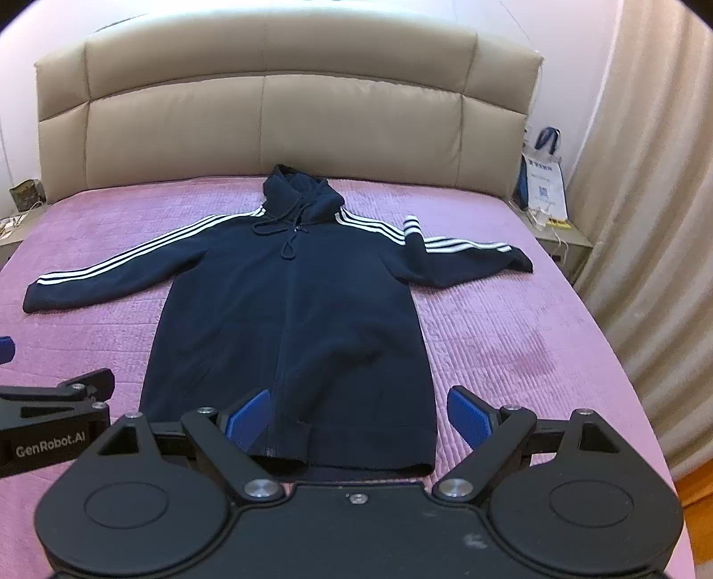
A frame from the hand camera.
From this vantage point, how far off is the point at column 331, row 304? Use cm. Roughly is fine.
Relative to the camera, the point at column 331, row 304 sits at a depth of 64 centimeters.
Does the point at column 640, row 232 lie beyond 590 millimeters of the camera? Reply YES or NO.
YES
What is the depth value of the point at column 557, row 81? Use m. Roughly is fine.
The point at column 557, row 81 is at a depth of 1.04 meters.
